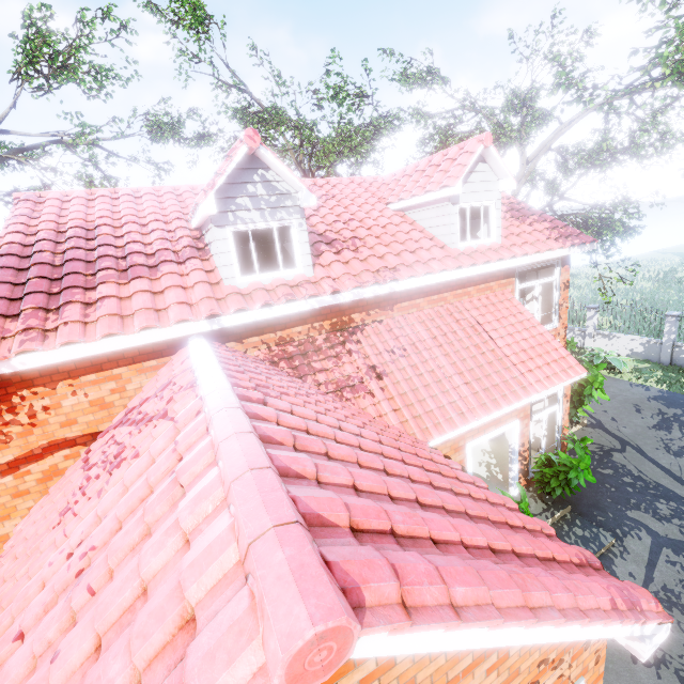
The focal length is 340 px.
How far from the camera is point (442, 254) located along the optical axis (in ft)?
29.3

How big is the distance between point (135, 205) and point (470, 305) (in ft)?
31.3

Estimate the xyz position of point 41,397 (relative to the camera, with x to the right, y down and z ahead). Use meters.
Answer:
(-5.20, 0.95, 5.91)

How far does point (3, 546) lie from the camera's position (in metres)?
5.58

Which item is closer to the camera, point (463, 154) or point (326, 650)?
point (326, 650)

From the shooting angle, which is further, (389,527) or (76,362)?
(76,362)

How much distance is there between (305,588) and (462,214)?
10028 millimetres

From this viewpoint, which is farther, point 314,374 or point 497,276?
point 497,276

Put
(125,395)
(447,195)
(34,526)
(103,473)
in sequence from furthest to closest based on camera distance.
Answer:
(447,195), (125,395), (34,526), (103,473)

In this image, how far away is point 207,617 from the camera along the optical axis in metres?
1.69

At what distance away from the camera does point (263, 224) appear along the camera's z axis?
275 inches

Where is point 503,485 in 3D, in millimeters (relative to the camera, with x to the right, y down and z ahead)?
(4520, 4013, 9547)

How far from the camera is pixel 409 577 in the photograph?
1.83 m

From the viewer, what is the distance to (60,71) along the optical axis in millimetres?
12023

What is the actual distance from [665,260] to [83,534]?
57913 mm

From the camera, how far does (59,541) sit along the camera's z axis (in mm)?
3859

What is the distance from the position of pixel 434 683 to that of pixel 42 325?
6917 millimetres

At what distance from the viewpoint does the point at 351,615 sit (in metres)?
1.38

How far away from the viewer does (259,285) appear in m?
6.98

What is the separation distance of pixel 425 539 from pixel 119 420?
18.7 feet

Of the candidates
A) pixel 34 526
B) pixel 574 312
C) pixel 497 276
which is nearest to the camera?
pixel 34 526

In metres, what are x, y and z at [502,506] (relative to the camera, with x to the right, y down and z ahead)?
(2.25, 2.29, 4.77)

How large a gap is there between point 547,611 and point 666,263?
173ft
